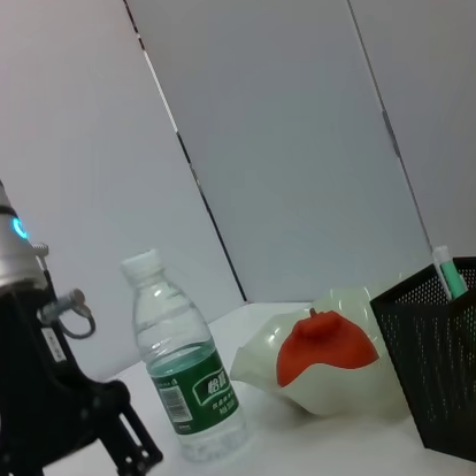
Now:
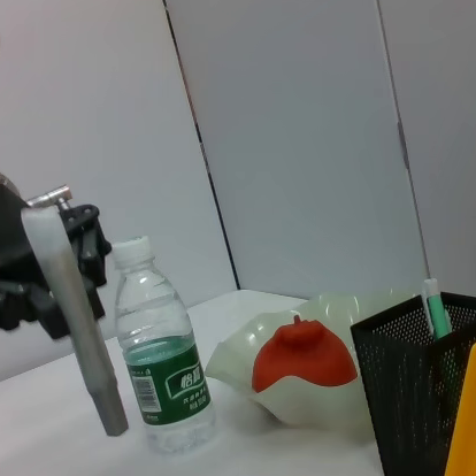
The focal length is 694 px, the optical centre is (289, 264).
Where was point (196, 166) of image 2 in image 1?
[187, 187]
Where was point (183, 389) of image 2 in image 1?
[211, 394]
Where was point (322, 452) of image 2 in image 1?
[357, 435]
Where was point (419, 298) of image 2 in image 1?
[432, 267]
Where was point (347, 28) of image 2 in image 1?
[320, 26]
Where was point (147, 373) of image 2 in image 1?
[174, 383]
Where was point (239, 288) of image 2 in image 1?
[247, 301]
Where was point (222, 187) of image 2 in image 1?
[216, 204]
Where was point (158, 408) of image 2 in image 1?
[188, 417]
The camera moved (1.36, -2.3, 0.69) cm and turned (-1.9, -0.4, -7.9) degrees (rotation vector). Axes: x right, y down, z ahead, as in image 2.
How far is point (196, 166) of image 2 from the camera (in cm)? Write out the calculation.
Match in image 1: (187, 187)
Lens distortion: small
Corrected for the turn = (187, 187) rotated by (1.9, 0.4, 7.9) degrees = (205, 151)
Shift in y = 151 - 166 = -15 px
Pixels from centre = 151 - 264 = -113 px
Depth = (focal length * move down - pixels from centre * move ahead) / shift = (694 * (-2.3) - (-113) * 0.69) / (-15) = (-1596.2 - (-77.97)) / (-15) = -1518.23 / (-15) = 101.2 cm
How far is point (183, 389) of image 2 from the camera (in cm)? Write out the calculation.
Match in image 1: (211, 394)
Lens distortion: small
Corrected for the turn = (211, 394) rotated by (1.9, 0.4, 7.9) degrees = (201, 359)
Shift in y = 359 - 389 = -30 px
Pixels from centre = 359 - 264 = 95 px
Depth = (focal length * move down - pixels from centre * move ahead) / shift = (694 * (-2.3) - 95 * 0.69) / (-30) = (-1596.2 - 65.55) / (-30) = -1661.75 / (-30) = 55.4 cm
